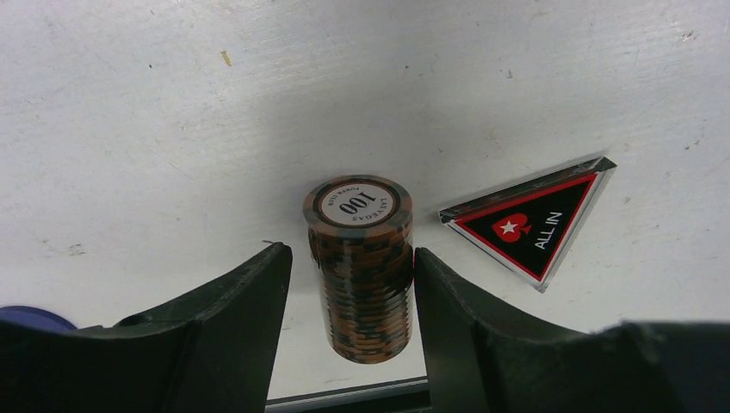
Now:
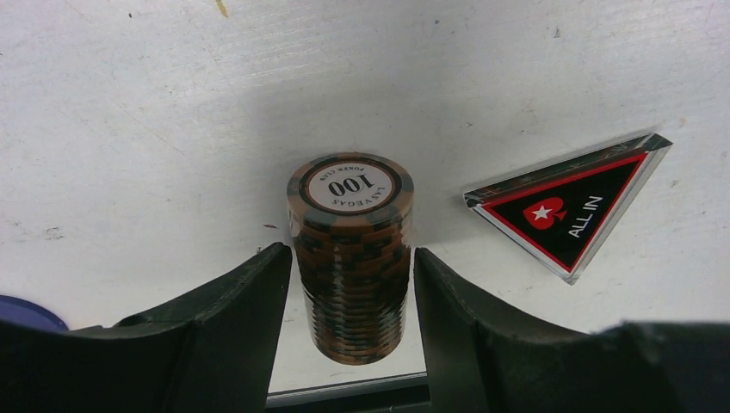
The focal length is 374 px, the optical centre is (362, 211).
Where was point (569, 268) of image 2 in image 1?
[539, 278]
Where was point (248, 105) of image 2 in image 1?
[248, 137]
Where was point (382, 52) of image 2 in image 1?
[361, 92]
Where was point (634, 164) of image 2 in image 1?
[587, 183]
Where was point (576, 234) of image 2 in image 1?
[542, 246]
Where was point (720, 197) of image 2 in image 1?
[670, 211]
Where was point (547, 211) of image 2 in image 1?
[513, 225]
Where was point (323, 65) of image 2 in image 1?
[311, 104]
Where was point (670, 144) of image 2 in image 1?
[615, 165]
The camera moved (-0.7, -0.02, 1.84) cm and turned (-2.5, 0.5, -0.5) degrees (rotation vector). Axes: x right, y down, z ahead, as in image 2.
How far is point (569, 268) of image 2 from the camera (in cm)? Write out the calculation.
Match in image 1: (539, 278)
Lens distortion: small
Corrected for the turn = (539, 278) rotated by (2.5, -0.5, 0.5) degrees = (533, 263)
Shift in x = 533 - 569 = -36 px
Pixels from centre = 533 - 362 = 171 px
Depth = (focal length · move right - pixels from centre · move ahead) / shift = (374 · (-0.7) - 171 · 1.84) / (-36) = (-261.8 - 314.64) / (-36) = -576.44 / (-36) = 16.0 cm
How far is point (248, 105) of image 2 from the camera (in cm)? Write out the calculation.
Match in image 1: (248, 137)
Lens distortion: small
Corrected for the turn = (248, 137) rotated by (2.5, -0.5, 0.5) degrees = (244, 119)
Shift in y = 119 - 105 = 14 px
Pixels from centre = 119 - 211 = -92 px
Depth = (focal length · move down - pixels from centre · move ahead) / shift = (374 · (-0.02) - (-92) · 1.84) / 14 = (-7.48 - (-169.28)) / 14 = 161.8 / 14 = 11.6 cm
